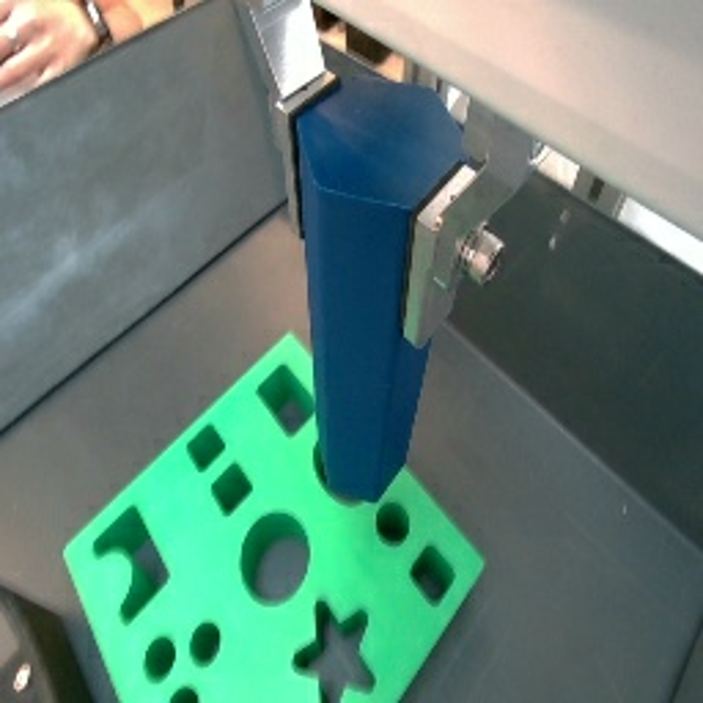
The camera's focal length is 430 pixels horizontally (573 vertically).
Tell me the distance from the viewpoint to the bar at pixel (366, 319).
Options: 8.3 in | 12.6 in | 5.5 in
5.5 in
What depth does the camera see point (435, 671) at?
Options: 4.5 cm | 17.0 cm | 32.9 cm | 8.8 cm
32.9 cm
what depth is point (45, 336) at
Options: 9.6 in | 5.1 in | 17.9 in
17.9 in
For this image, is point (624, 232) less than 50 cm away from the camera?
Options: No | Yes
Yes
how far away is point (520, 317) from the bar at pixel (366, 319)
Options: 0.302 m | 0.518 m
0.302 m
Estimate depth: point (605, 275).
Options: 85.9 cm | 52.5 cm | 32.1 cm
32.1 cm
